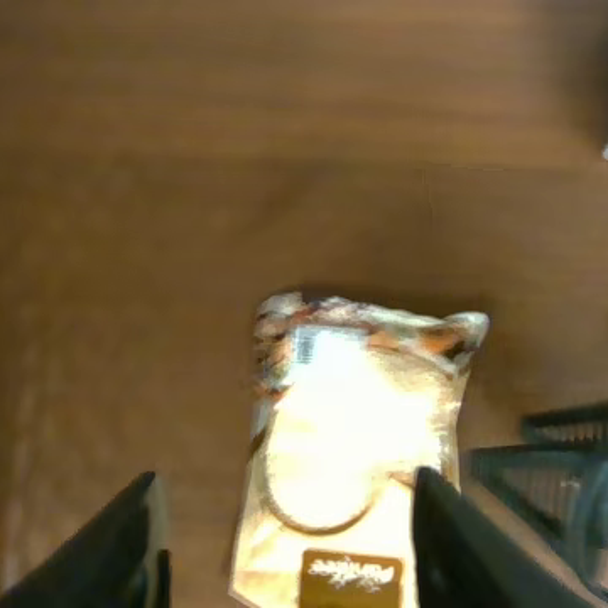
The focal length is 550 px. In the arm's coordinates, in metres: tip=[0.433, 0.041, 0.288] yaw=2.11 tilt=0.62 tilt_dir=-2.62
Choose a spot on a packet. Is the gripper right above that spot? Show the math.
Packet: at (363, 363)
Going straight down, the gripper lands at: (286, 422)
Offset right in the image: about 0.053 m
Offset up in the image: about 0.040 m
Image right, in the arm's axes = (cos(yaw), sin(yaw)) = (cos(2.11), sin(2.11)) = (-0.513, 0.858)
Image up, in the arm's axes = (-sin(yaw), cos(yaw)) = (-0.858, -0.513)
Move = offset right * image right + offset up * image up = 0.053 * (-0.513, 0.858) + 0.040 * (-0.858, -0.513) = (-0.062, 0.025) m
Goal = tip + move = (0.433, 0.041) + (-0.062, 0.025) = (0.371, 0.066) m
Distance to move = sqrt((-0.062)^2 + 0.025^2) = 0.067 m
Lined up (within 0.02 m)? 0.067 >= 0.02, so no
